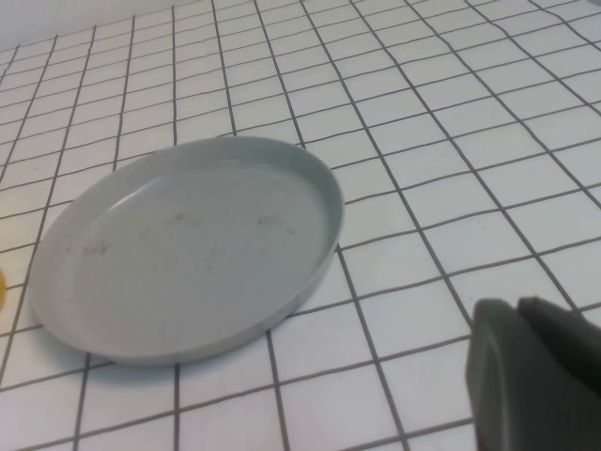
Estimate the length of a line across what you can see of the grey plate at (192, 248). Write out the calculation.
True size ≈ 18.8 cm
Opposite edges: (39, 317), (339, 188)
Size in pixels = √((339 - 39)² + (317 - 188)²) = 327 px
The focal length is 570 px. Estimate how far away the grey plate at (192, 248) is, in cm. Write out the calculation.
Distance = focal length × true size / size in pixels = 570 × 18.8 / 327 = 32.8 cm
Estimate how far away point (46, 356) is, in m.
0.314
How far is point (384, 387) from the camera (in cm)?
26.2
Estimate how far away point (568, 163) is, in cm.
35.4
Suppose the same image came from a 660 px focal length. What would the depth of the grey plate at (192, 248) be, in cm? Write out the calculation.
Distance = focal length × true size / size in pixels = 660 × 18.8 / 327 = 37.9 cm
